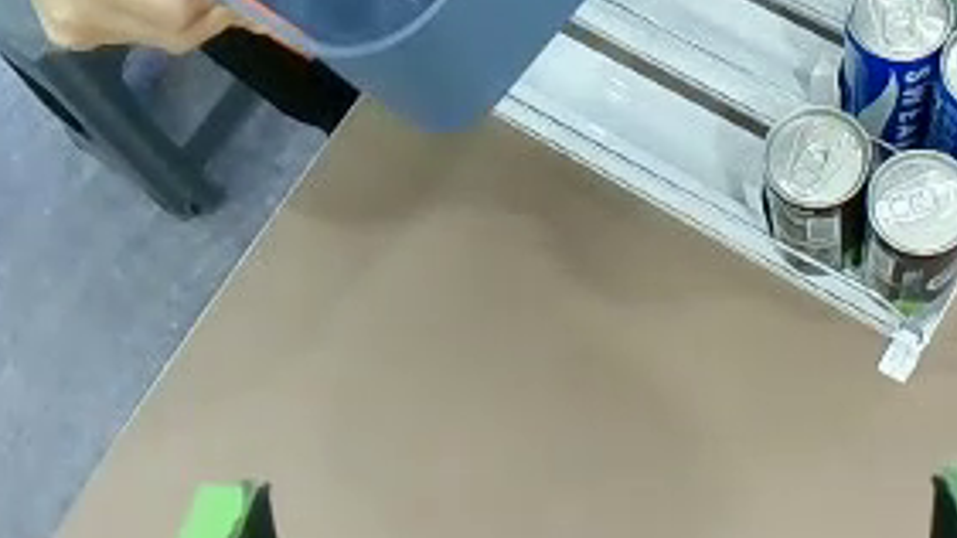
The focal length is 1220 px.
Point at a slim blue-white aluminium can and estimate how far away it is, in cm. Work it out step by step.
Location: (900, 5)
Endpoints: (845, 46), (938, 66)
Size in pixels = √((938 − 845)² + (66 − 46)²) = 95 px
True size ≈ 4.6 cm
Distance from the camera = focal length × true size ÷ size in pixels = 1220 × 4.6 ÷ 95 = 59.1 cm
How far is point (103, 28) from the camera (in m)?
0.52
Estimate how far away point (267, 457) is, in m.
0.68
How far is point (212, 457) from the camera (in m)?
0.68
